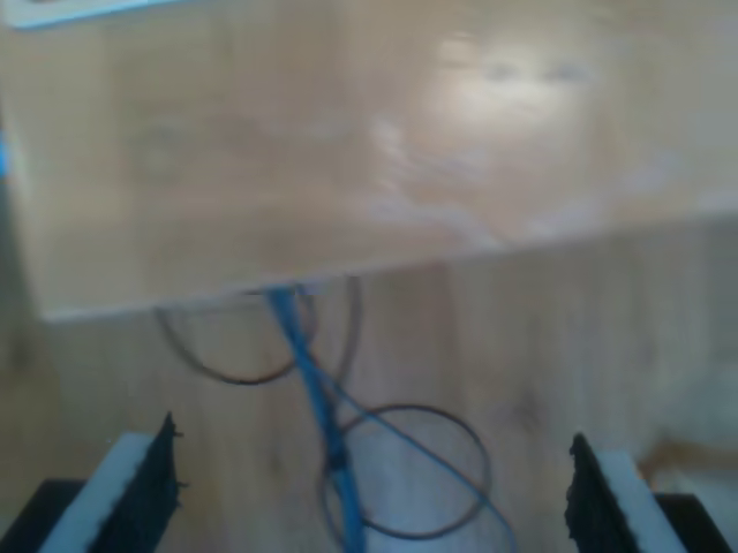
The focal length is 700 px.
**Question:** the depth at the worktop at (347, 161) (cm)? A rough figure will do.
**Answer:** 27

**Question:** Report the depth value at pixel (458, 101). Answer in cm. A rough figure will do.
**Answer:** 27

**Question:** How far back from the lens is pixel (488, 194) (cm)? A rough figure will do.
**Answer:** 28

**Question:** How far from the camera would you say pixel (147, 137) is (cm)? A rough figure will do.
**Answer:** 27

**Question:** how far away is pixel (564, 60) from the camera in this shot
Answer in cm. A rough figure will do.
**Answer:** 27

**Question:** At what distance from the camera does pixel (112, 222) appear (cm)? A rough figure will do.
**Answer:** 27

